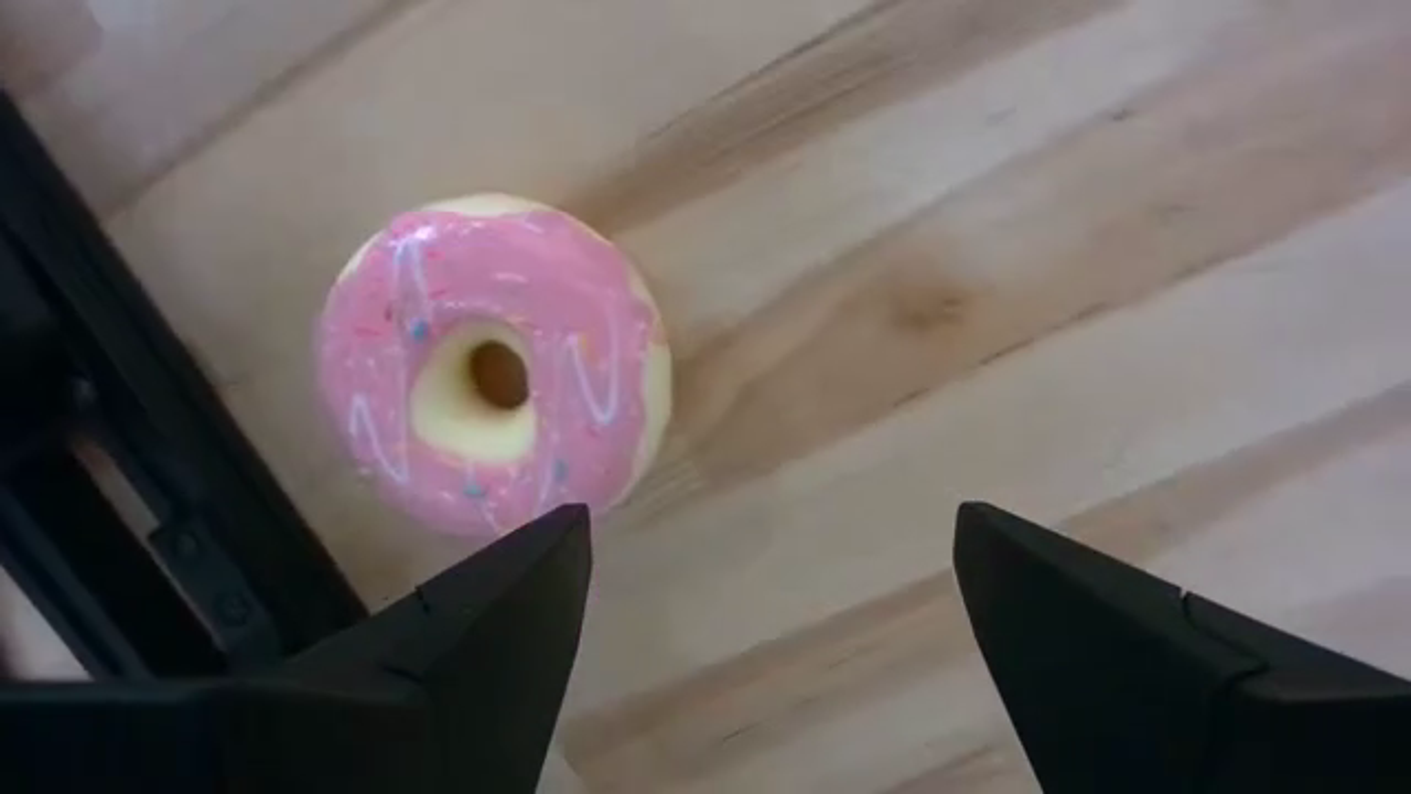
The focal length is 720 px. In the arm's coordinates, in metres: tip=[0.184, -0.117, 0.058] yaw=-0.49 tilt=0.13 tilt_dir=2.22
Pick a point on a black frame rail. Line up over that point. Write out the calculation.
Black frame rail: at (133, 444)
Spot straight below the gripper: (788, 395)
Error right in the picture ≈ -0.166 m
Error up in the picture ≈ -0.010 m
Picture right, in the arm's axes = (cos(yaw), sin(yaw)) = (cos(-0.49), sin(-0.49)) = (0.882, -0.471)
Picture up, in the arm's axes = (-sin(yaw), cos(yaw)) = (0.471, 0.882)
Move = error right × picture right + error up × picture up = -0.166 × (0.882, -0.471) + (-0.010) × (0.471, 0.882) = (-0.151, 0.069) m
Target = tip + move = (0.184, -0.117) + (-0.151, 0.069) = (0.033, -0.048) m
Length of the move = √((-0.151)² + 0.069²) = 0.166 m
Lined up before moving (within 0.02 m)? 0.166 ≥ 0.02, so no
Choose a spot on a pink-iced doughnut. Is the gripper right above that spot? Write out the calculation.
Pink-iced doughnut: at (490, 365)
Spot straight below the gripper: (788, 395)
Error right in the picture ≈ -0.068 m
Error up in the picture ≈ 0.011 m
Picture right, in the arm's axes = (cos(yaw), sin(yaw)) = (cos(-0.49), sin(-0.49)) = (0.882, -0.471)
Picture up, in the arm's axes = (-sin(yaw), cos(yaw)) = (0.471, 0.882)
Move = error right × picture right + error up × picture up = -0.068 × (0.882, -0.471) + 0.011 × (0.471, 0.882) = (-0.055, 0.042) m
Target = tip + move = (0.184, -0.117) + (-0.055, 0.042) = (0.129, -0.075) m
Length of the move = √((-0.055)² + 0.042²) = 0.069 m
Lined up (within 0.02 m)? 0.069 ≥ 0.02, so no
